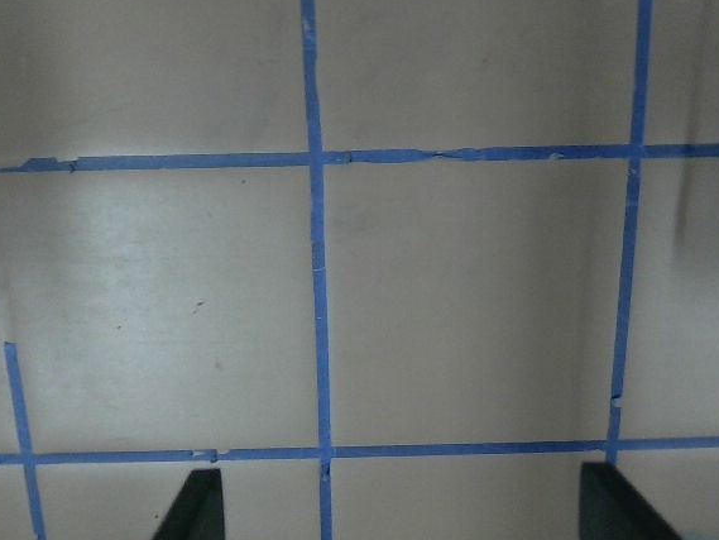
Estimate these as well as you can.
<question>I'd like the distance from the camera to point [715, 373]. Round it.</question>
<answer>19 inches.</answer>
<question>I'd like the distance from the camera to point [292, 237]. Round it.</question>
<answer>18 inches.</answer>
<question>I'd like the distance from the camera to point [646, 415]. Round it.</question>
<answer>19 inches.</answer>
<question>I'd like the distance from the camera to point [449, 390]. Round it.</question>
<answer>19 inches.</answer>
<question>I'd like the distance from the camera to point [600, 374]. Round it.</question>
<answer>19 inches.</answer>
